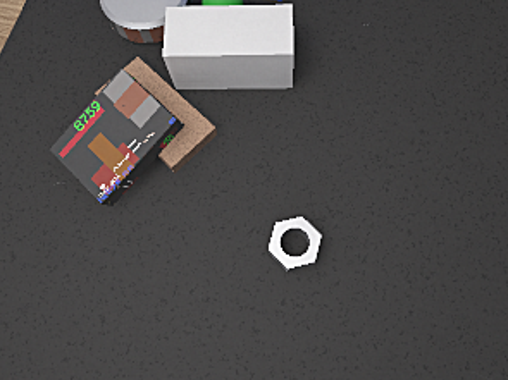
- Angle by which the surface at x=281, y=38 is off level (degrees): 0°
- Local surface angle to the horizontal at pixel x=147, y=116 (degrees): 14°
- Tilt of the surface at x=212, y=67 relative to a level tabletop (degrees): 90°
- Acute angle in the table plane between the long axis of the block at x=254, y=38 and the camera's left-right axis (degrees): 0°
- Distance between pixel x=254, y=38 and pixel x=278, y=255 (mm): 181mm
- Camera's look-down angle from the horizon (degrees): 72°
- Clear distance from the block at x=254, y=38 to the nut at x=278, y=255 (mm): 129mm
